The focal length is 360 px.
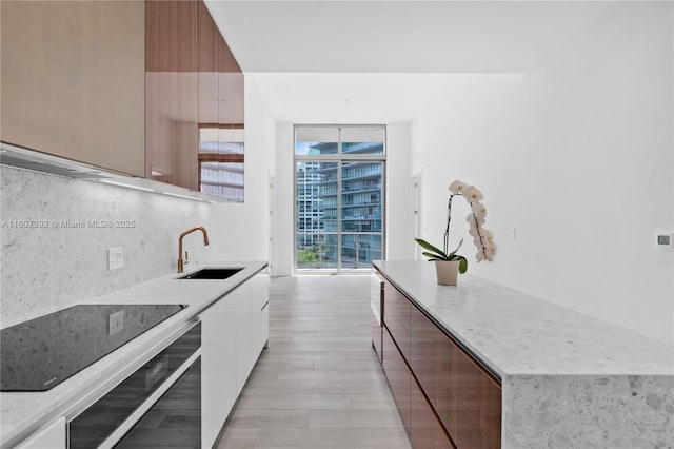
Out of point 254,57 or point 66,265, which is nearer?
point 66,265

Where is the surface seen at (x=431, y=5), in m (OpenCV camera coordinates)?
(0.58, -1.34, 2.23)

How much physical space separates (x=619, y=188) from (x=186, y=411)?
111 inches

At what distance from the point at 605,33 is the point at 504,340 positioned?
2.53 metres

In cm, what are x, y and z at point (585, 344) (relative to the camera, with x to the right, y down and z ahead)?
(79, 38, 116)

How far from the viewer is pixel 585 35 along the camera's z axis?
270 cm

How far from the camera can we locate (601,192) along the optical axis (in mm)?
2543

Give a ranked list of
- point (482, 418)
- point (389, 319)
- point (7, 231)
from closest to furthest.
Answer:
point (482, 418), point (7, 231), point (389, 319)

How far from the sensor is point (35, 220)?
4.73 feet

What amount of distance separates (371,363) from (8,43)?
9.77 feet

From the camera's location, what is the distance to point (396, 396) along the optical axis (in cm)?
231

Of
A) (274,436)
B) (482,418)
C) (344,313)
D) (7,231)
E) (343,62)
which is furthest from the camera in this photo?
(344,313)

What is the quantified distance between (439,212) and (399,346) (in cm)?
403

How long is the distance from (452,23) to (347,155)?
5.84m

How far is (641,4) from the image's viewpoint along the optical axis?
2.22m

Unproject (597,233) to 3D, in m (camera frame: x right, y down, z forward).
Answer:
(1.84, 0.06, 2.57)

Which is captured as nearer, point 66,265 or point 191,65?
point 66,265

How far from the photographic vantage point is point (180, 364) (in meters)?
1.41

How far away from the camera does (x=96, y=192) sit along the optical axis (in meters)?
1.81

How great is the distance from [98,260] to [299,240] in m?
6.44

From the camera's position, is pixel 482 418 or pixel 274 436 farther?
pixel 274 436

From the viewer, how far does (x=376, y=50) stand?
282 centimetres

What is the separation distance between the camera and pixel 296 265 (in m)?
8.15
